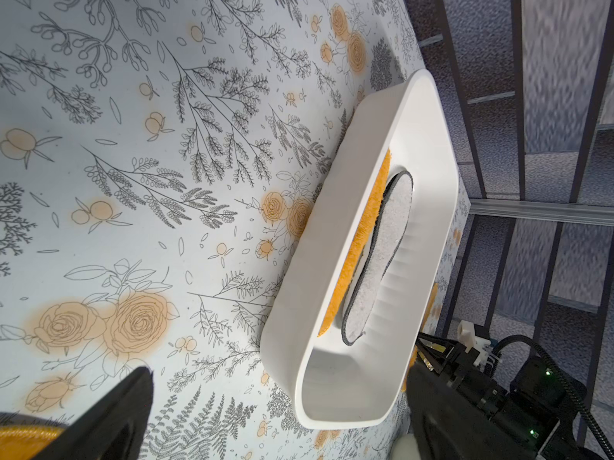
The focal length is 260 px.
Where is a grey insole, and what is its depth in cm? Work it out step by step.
Position in the image: (390, 228)
Edge pixels: (350, 345), (407, 172)
Span in pixels = √((407 - 350)² + (345 - 172)²) = 182 px
Physical span ≈ 25.1 cm
Distance = focal length × physical span / span in pixels = 260 × 25.1 / 182 = 35.9 cm
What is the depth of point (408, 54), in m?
0.382
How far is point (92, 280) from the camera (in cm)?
16.1
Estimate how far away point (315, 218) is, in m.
0.267
